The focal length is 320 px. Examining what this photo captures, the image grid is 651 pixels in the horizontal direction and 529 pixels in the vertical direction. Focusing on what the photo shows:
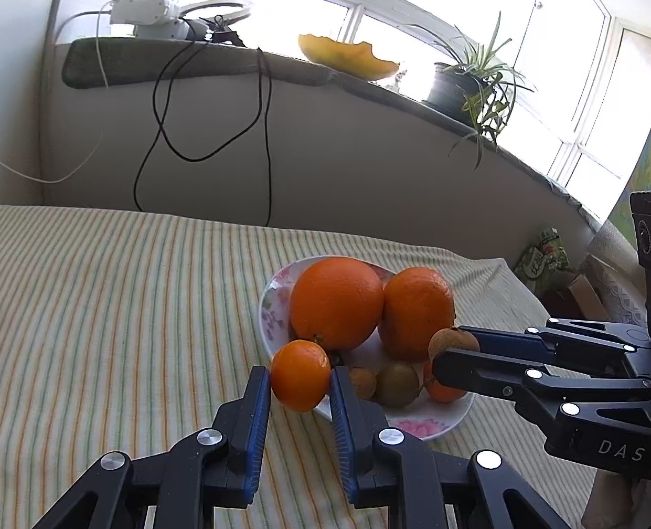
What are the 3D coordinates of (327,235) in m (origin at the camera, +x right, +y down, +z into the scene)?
(0.003, -0.034, 0.376)

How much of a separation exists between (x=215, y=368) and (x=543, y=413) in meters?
0.18

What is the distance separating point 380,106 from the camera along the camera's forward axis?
1.578 ft

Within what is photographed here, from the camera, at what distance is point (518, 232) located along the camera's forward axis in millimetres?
761

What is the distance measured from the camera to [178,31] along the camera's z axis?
0.36 m

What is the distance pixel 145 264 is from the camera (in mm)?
239

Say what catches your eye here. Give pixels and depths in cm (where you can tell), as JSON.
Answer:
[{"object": "yellow bowl-like shell", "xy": [349, 57], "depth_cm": 42.8}, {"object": "windowsill", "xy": [212, 57], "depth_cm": 36.6}, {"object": "potted plant", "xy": [469, 83], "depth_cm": 47.7}, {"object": "striped cloth", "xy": [97, 280], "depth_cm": 20.9}, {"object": "window", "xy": [454, 2]}]

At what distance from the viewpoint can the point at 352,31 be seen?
1.00 metres

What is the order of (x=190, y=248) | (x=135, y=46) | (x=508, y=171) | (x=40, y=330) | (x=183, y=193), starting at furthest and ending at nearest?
(x=508, y=171) > (x=183, y=193) > (x=135, y=46) > (x=190, y=248) > (x=40, y=330)

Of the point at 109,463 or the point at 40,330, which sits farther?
the point at 40,330

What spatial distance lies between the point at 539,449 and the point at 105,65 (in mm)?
682

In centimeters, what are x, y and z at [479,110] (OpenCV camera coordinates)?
(26.4, -26.5, 46.1)

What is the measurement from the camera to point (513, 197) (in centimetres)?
67.8

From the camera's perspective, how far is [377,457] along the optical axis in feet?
0.22

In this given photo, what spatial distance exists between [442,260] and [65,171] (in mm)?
587

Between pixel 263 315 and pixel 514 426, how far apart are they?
23.4 centimetres

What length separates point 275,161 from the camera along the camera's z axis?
0.49 metres

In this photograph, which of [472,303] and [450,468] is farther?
[472,303]
